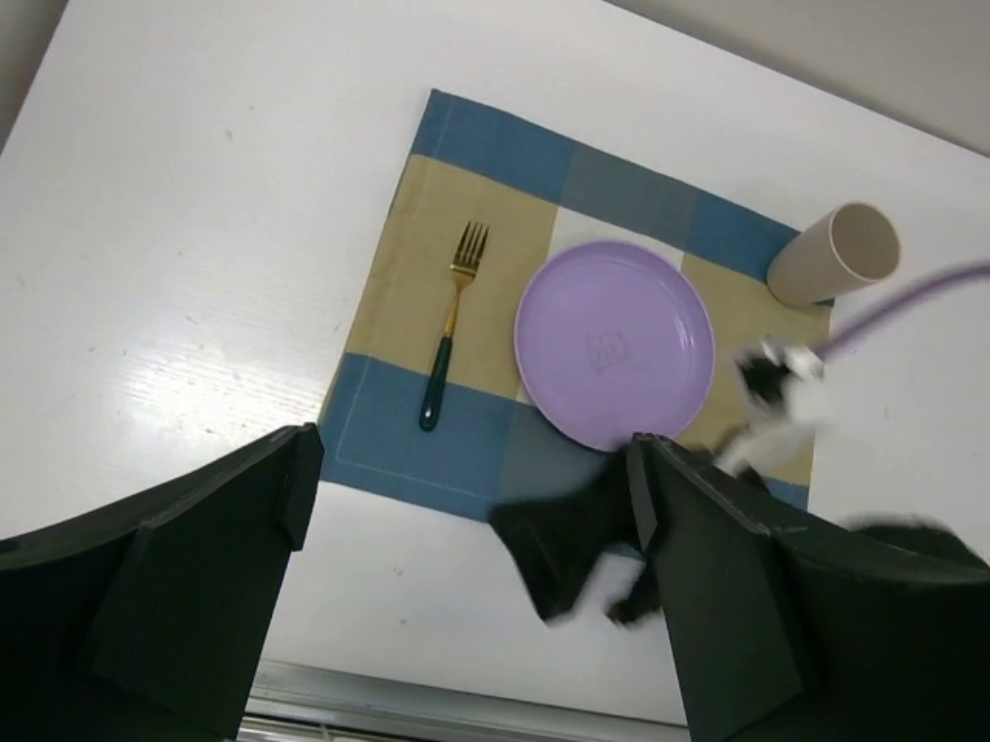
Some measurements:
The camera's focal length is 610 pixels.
**Question:** please estimate depth for the purple plate
Tell me briefly.
**Answer:** It's about 58.0 cm away.

**Question:** Is the breadth of the cup smaller than 4 cm?
**Answer:** No

**Question:** depth from camera for the fork
Tell me briefly.
**Answer:** 55.8 cm from the camera.

**Question:** What's the straight distance from the cup at pixel (846, 251) over to the purple plate at pixel (613, 328)? Tell me briefly.
**Answer:** ~24.2 cm

